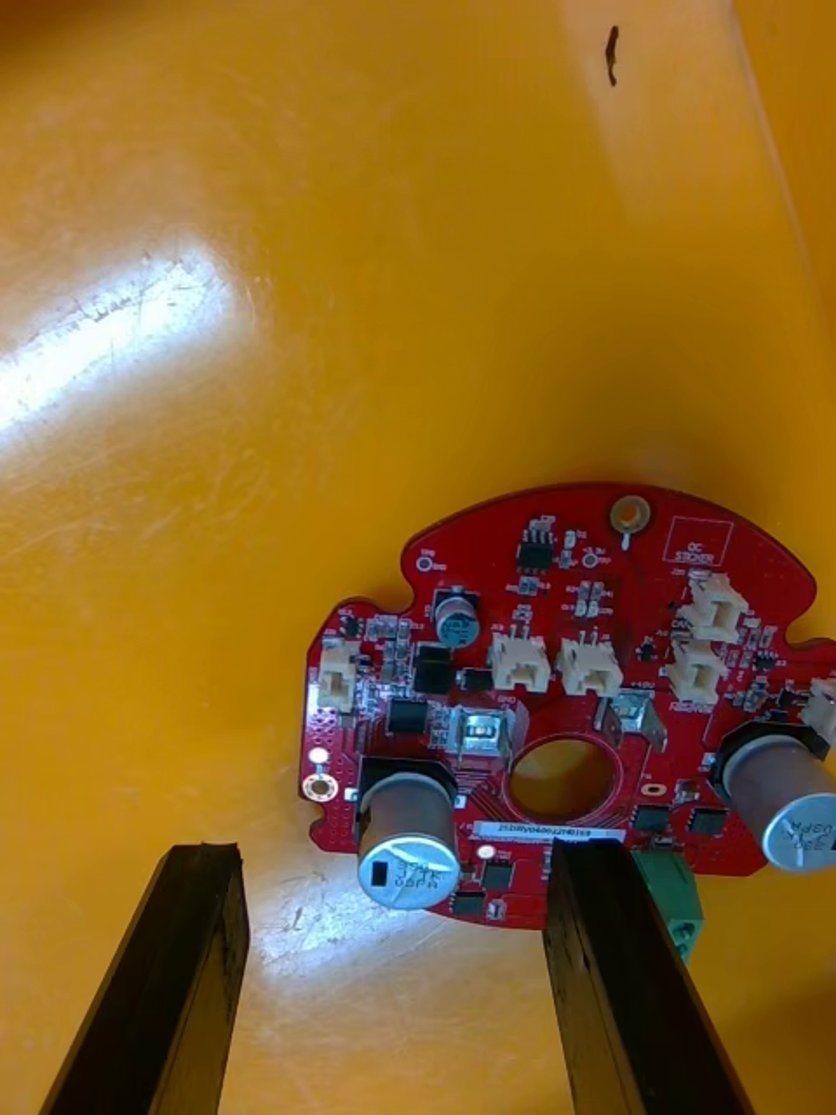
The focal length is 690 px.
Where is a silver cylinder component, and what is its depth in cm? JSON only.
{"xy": [408, 845], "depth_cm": 10.2}
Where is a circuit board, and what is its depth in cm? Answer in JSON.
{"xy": [643, 633], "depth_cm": 10.8}
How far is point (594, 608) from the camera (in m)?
0.105
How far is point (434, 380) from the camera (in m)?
0.111
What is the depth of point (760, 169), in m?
0.105
